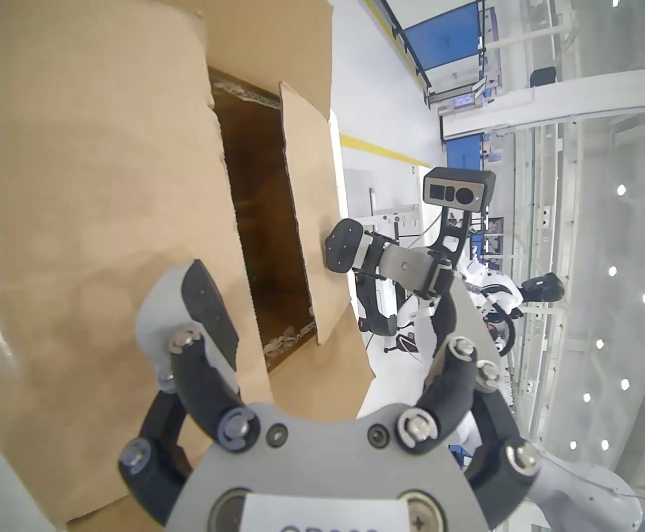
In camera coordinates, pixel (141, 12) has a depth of 11.2 cm.
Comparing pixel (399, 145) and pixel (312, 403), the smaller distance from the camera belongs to pixel (312, 403).
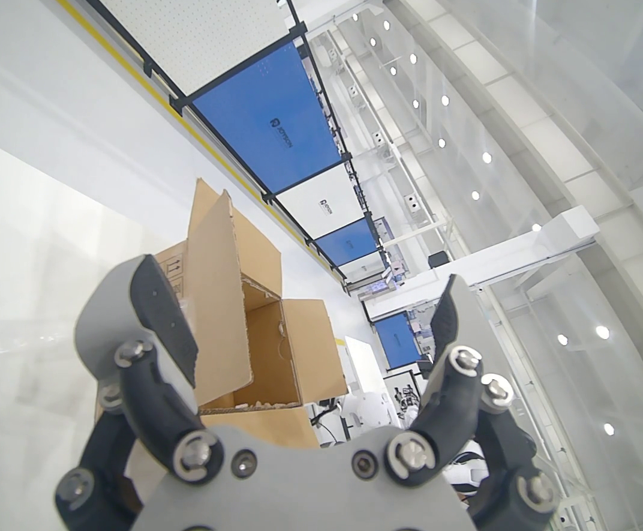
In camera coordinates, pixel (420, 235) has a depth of 707.2 cm.
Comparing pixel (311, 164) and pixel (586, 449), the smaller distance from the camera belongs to pixel (311, 164).
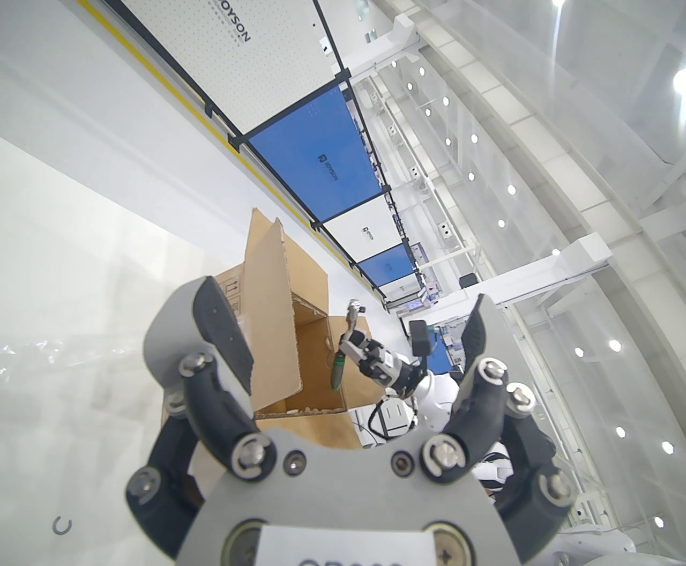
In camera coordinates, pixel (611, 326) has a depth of 485.9 cm.
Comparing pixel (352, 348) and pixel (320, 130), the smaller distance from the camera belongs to pixel (352, 348).
